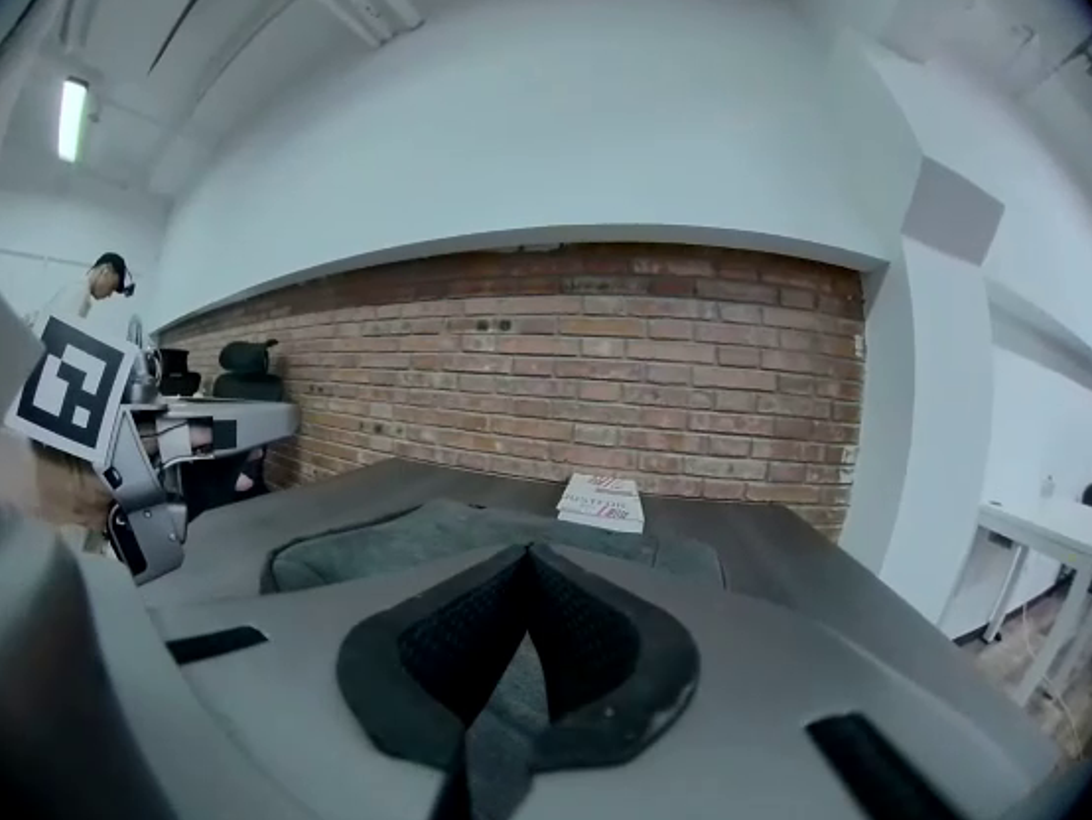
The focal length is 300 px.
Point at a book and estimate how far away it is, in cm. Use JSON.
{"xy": [606, 501], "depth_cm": 62.8}
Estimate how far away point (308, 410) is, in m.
1.068
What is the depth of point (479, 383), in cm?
86.4
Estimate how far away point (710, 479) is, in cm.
69.6
